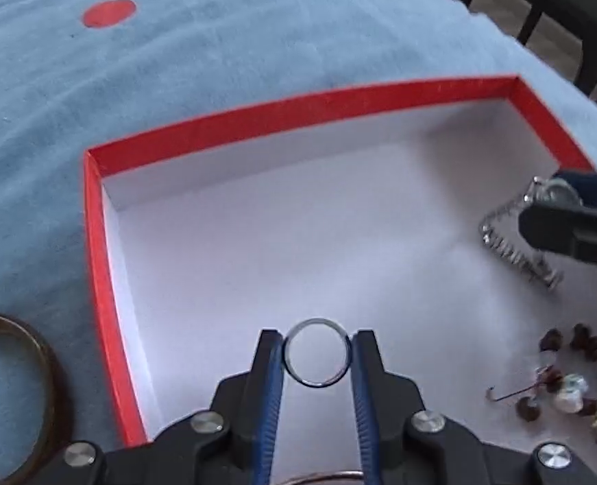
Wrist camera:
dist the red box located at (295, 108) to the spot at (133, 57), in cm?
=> 13.7
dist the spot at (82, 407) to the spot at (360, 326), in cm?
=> 10.7
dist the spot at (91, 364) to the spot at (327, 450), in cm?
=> 8.8
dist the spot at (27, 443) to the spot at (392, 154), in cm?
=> 19.9
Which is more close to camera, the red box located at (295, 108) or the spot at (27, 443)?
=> spot at (27, 443)
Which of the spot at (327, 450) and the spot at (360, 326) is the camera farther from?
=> spot at (360, 326)
